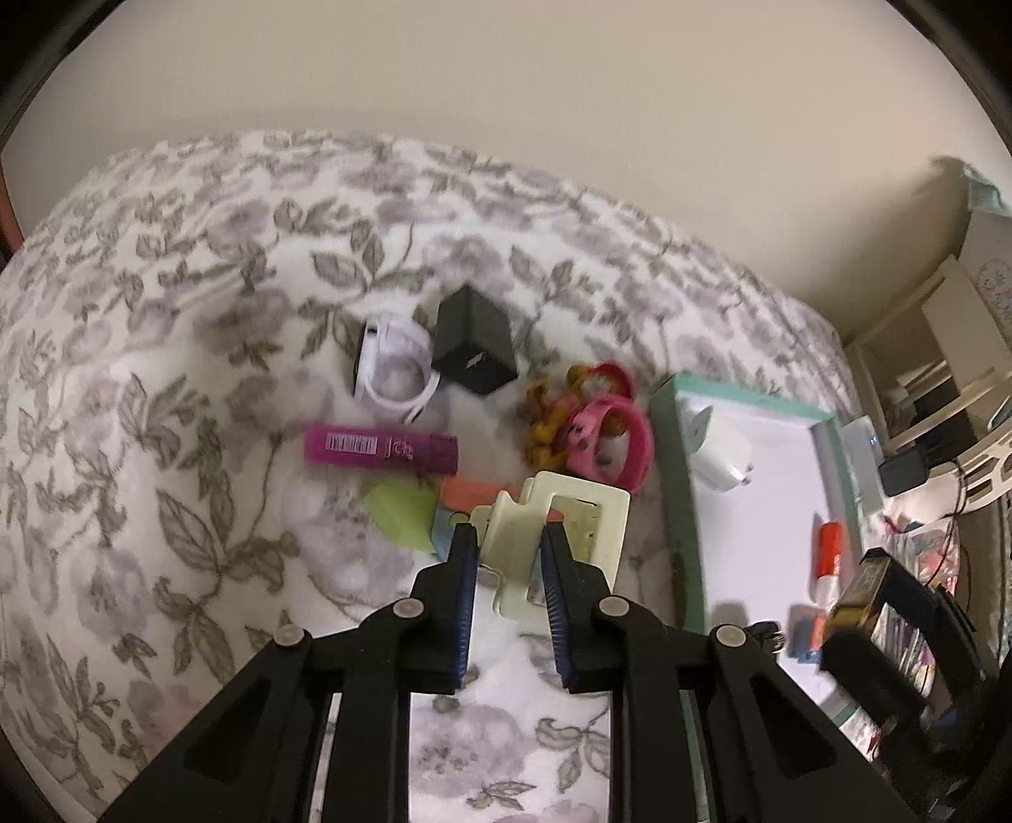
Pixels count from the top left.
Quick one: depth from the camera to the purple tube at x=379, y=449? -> 18.7 cm
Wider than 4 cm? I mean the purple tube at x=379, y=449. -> nope
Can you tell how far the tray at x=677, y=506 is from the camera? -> 21.3 cm
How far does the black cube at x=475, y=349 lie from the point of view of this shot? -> 19.1 cm
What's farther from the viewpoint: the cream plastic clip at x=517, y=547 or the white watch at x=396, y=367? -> the white watch
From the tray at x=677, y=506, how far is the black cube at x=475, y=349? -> 14.7 cm
